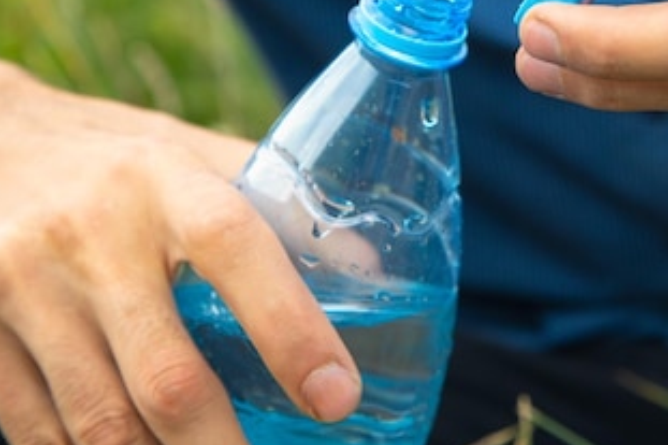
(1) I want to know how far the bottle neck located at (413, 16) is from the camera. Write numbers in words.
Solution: Six hundred fifteen millimetres
